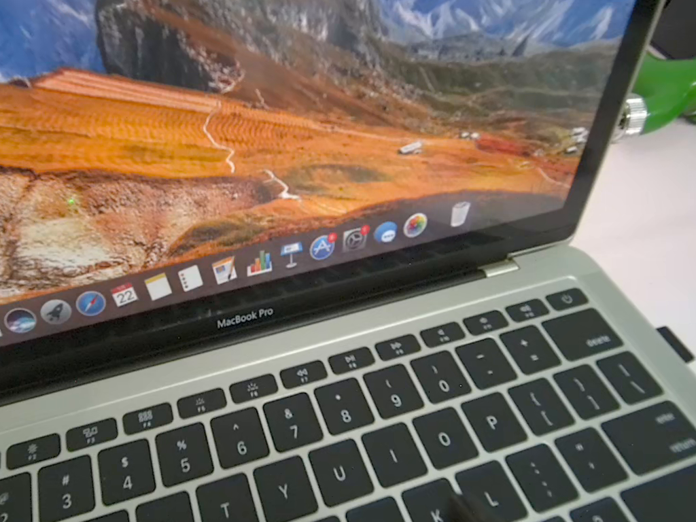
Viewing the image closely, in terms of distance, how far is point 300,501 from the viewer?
0.144 m

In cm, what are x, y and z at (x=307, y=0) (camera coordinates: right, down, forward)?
(-1.2, -6.6, 12.5)

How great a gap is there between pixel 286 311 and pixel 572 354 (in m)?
0.108

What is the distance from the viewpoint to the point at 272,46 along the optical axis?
0.413ft

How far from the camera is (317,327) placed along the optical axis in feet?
0.591

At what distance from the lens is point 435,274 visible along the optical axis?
8.14 inches

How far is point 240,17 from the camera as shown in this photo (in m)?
0.118

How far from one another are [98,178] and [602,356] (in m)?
0.191

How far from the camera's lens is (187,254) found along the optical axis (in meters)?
0.144

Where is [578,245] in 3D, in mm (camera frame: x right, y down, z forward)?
(101, -7, 250)

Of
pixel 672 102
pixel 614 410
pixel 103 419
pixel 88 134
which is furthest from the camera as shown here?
pixel 672 102

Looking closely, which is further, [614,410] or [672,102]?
[672,102]

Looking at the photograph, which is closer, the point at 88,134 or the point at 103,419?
the point at 88,134

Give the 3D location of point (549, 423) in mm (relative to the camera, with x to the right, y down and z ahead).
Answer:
(65, 52, 181)

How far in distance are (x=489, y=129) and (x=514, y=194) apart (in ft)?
0.110

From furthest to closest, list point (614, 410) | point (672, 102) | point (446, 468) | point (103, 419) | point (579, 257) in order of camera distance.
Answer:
point (672, 102) > point (579, 257) > point (614, 410) > point (446, 468) > point (103, 419)

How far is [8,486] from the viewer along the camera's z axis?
12.2 cm

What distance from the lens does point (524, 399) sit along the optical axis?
18.4 centimetres

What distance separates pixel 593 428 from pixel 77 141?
18.9cm

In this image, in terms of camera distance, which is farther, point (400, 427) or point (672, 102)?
point (672, 102)

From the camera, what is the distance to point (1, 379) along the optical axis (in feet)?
0.435

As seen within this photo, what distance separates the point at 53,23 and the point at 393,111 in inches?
4.05

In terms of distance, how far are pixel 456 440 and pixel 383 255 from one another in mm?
65
